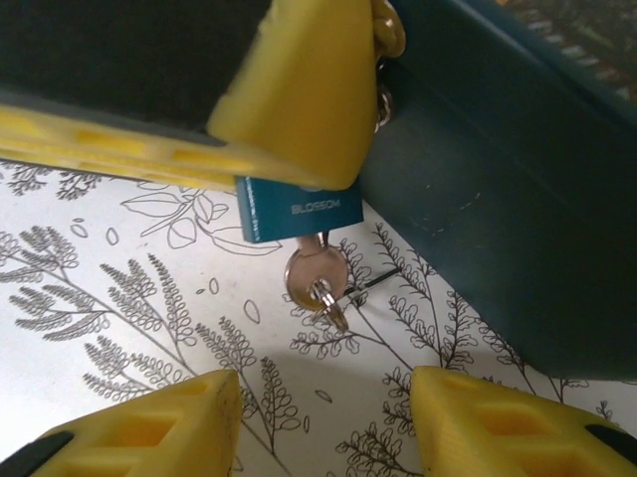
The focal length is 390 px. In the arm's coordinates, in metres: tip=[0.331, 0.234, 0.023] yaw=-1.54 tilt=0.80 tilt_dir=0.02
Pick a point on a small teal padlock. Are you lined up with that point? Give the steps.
Small teal padlock: at (277, 211)
Spot straight below the gripper: (325, 386)
Offset right in the picture ≈ -0.008 m
Offset up in the picture ≈ 0.028 m
Picture right, in the arm's axes = (cos(yaw), sin(yaw)) = (cos(-1.54), sin(-1.54)) = (0.031, -1.000)
Picture up, in the arm's axes = (-sin(yaw), cos(yaw)) = (1.000, 0.031)
Move = offset right × picture right + offset up × picture up = -0.008 × (0.031, -1.000) + 0.028 × (1.000, 0.031) = (0.028, 0.009) m
New position = tip + move = (0.331, 0.234) + (0.028, 0.009) = (0.359, 0.243) m
Distance to move = √(0.028² + 0.009²) = 0.029 m
Lined up (within 0.02 m)? 0.029 ≥ 0.02, so no
